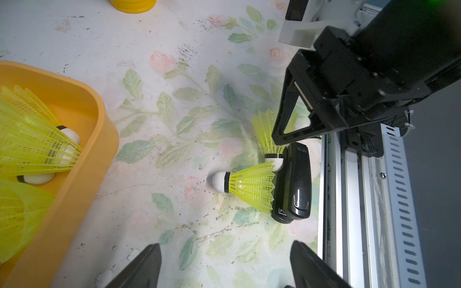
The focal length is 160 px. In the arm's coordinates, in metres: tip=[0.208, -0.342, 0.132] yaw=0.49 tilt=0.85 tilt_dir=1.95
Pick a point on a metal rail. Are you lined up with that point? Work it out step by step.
Metal rail: pixel (349, 199)
Going straight down, the gripper lands at: (213, 232)
Offset right in the picture ≈ 0.208 m
Offset up in the picture ≈ 0.042 m
Picture right, in the arm's axes = (cos(yaw), sin(yaw)) = (cos(0.49), sin(0.49)) = (0.882, 0.471)
Picture up, in the arm's axes = (-sin(yaw), cos(yaw)) = (-0.471, 0.882)
Move = offset right × picture right + offset up × picture up = 0.208 × (0.882, 0.471) + 0.042 × (-0.471, 0.882) = (0.164, 0.135) m
New position = tip + move = (0.208, -0.342) + (0.164, 0.135) = (0.372, -0.207) m
Distance to move = √(0.164² + 0.135²) = 0.212 m
Lined up (within 0.02 m)? 0.212 ≥ 0.02, so no
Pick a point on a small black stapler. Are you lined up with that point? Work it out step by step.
Small black stapler: pixel (298, 184)
Going straight down, the gripper lands at: (213, 232)
Offset right in the picture ≈ 0.102 m
Offset up in the picture ≈ 0.052 m
Picture right, in the arm's axes = (cos(yaw), sin(yaw)) = (cos(0.49), sin(0.49)) = (0.882, 0.471)
Picture up, in the arm's axes = (-sin(yaw), cos(yaw)) = (-0.471, 0.882)
Move = offset right × picture right + offset up × picture up = 0.102 × (0.882, 0.471) + 0.052 × (-0.471, 0.882) = (0.065, 0.094) m
New position = tip + move = (0.208, -0.342) + (0.065, 0.094) = (0.273, -0.248) m
Distance to move = √(0.065² + 0.094²) = 0.114 m
Lined up (within 0.02 m)? 0.114 ≥ 0.02, so no
